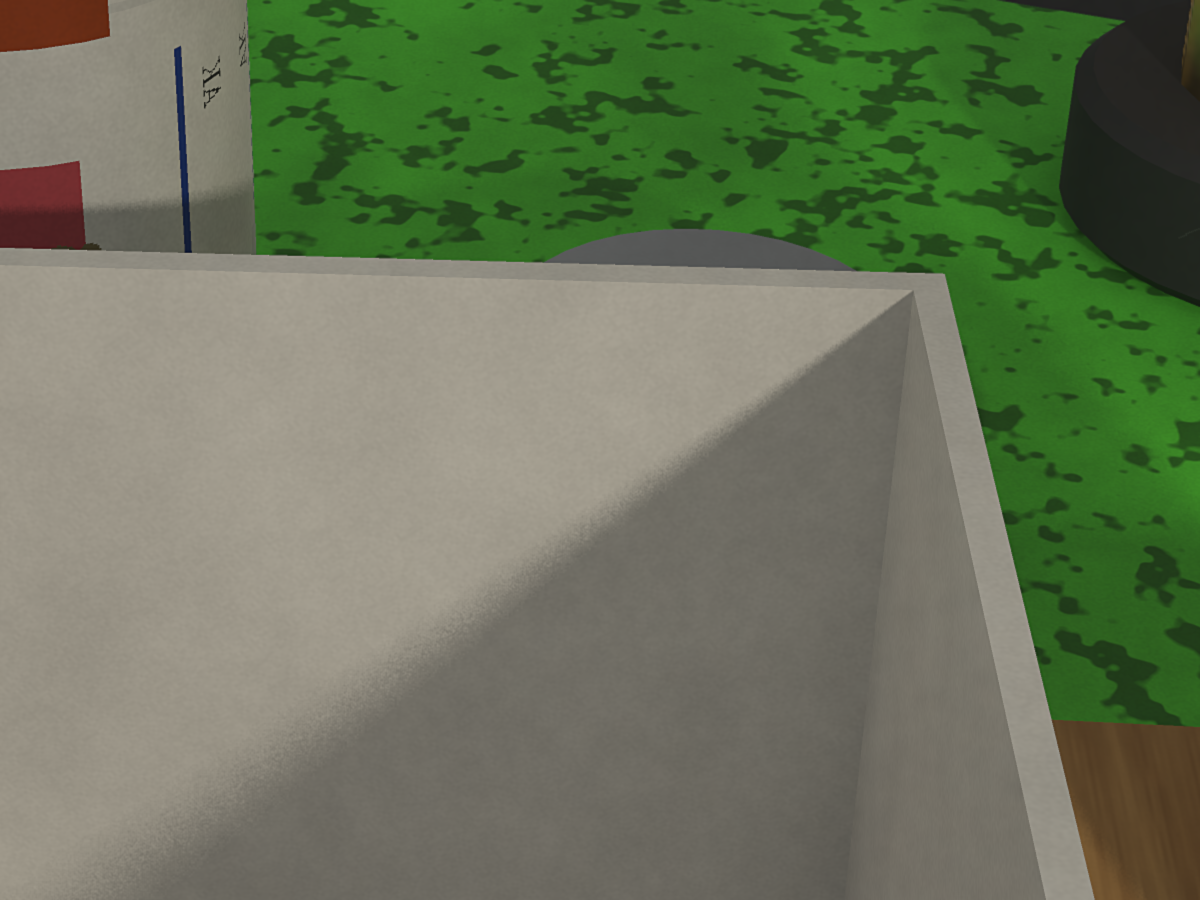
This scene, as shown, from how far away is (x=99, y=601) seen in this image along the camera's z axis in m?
0.38

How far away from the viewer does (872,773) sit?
38.4 centimetres

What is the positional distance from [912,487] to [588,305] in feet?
0.16

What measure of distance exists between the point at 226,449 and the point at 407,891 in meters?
0.08

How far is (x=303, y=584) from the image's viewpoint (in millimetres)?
380

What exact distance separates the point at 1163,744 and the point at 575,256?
152mm

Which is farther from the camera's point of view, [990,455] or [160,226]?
[990,455]

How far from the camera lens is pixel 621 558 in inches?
14.90

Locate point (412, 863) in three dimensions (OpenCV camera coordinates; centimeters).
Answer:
(-2.8, 6.3, 40.9)

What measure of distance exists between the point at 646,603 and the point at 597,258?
16.5 cm

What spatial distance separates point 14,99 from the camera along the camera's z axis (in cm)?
38.0

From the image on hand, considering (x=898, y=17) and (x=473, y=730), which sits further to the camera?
(x=898, y=17)

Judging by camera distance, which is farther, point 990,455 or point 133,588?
point 990,455

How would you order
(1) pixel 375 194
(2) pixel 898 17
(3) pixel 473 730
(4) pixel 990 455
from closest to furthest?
(3) pixel 473 730 → (4) pixel 990 455 → (1) pixel 375 194 → (2) pixel 898 17

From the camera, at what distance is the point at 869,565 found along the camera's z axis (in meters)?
0.38

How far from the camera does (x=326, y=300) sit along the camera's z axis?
356 millimetres

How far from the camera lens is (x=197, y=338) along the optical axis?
14.11 inches

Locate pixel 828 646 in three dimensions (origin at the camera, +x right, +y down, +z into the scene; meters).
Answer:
(0.033, 0.028, 0.387)

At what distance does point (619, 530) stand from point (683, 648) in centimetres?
2.3

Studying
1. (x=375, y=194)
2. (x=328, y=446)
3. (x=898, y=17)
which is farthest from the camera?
(x=898, y=17)

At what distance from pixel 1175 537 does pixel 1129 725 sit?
0.205 feet

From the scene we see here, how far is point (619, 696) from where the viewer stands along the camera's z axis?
1.285 ft

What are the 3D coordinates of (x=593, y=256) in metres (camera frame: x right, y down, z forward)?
(-0.001, -0.039, 0.537)
